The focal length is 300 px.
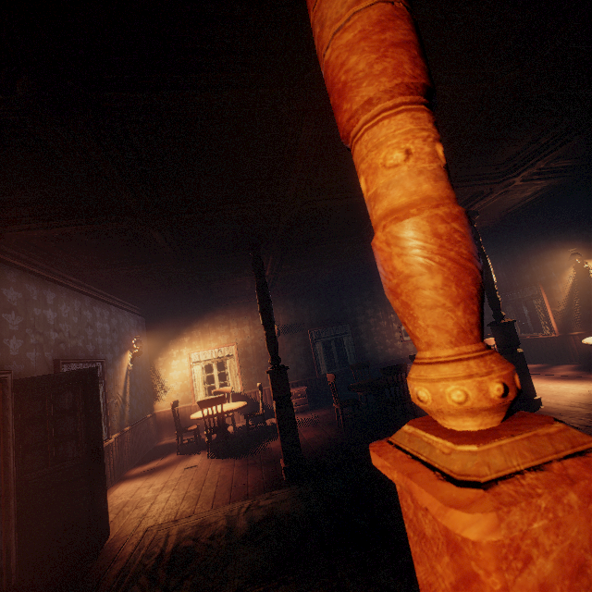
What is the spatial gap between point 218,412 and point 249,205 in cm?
507

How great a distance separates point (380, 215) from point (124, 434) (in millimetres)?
7881

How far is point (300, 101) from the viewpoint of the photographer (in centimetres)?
253

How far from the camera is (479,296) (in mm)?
606

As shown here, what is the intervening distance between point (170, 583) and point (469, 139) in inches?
223

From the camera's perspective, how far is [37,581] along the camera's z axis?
3.21 m

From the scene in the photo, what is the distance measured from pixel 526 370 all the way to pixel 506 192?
333 centimetres

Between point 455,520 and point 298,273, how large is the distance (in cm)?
801

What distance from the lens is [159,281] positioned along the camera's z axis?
669cm

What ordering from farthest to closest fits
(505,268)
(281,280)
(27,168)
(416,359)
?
(505,268) > (281,280) > (27,168) > (416,359)

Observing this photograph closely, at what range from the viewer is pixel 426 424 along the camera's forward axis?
67cm

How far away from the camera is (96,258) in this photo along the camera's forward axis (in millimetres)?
4844

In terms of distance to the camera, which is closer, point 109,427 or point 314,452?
point 314,452

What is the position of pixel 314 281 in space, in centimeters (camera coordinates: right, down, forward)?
(60, -48, 991)

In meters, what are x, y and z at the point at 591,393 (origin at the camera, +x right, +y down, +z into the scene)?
(5.66, 1.87, 5.66)

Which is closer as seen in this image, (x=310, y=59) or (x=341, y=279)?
(x=310, y=59)

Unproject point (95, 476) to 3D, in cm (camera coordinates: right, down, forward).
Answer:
(-267, 241, 395)

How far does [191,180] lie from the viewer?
3318 millimetres

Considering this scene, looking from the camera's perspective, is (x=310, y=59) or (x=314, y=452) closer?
(x=310, y=59)

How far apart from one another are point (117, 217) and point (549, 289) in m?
10.9

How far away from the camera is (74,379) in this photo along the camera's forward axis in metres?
4.07

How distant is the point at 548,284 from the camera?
8.66m

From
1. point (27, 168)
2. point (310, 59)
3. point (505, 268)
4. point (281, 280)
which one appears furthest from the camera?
point (505, 268)
